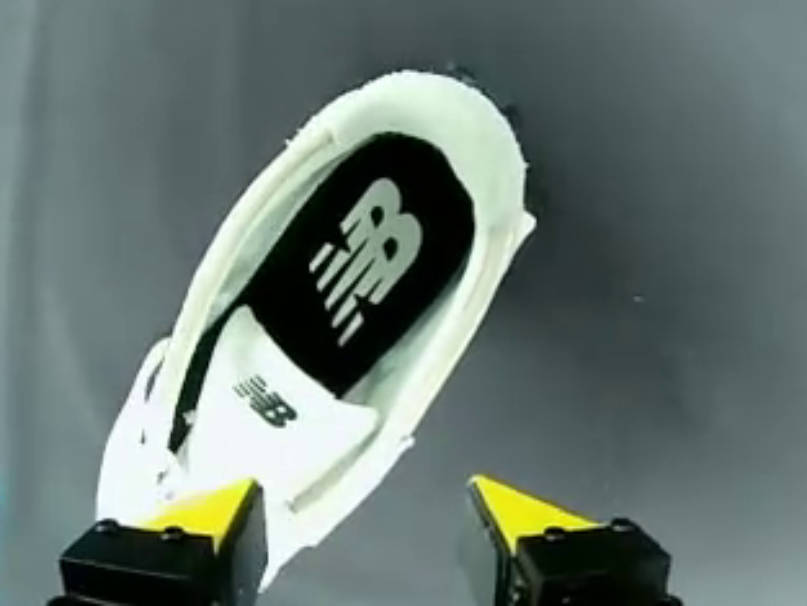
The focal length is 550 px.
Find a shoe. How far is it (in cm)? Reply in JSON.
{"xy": [346, 282], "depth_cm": 19.6}
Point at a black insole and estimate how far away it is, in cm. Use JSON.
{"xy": [380, 238], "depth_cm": 19.3}
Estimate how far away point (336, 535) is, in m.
0.258
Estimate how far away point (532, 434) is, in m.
0.239
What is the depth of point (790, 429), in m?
0.223
